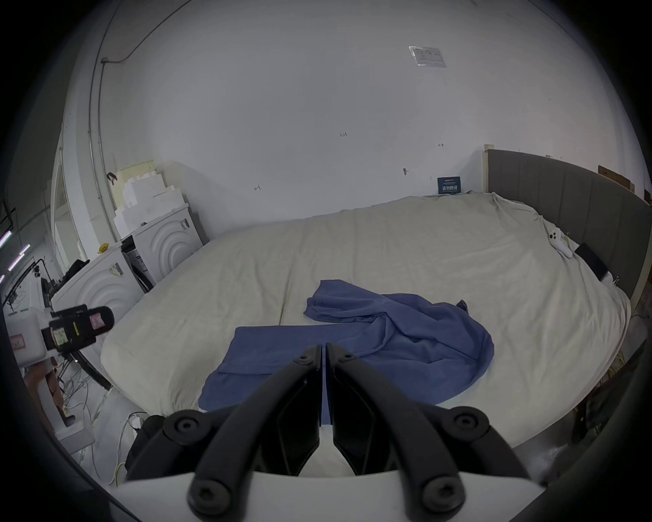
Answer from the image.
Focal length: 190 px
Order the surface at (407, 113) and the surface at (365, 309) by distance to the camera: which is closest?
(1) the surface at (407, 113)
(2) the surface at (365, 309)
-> 2
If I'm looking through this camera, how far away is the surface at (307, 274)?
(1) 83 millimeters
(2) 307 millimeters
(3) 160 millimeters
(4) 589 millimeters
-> 4
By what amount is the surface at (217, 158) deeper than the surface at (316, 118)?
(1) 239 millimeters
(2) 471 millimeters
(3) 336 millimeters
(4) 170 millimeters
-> 4
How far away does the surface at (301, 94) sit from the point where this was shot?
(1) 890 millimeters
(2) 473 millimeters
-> 1
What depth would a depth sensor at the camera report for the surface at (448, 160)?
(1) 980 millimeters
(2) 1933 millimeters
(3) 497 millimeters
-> 1
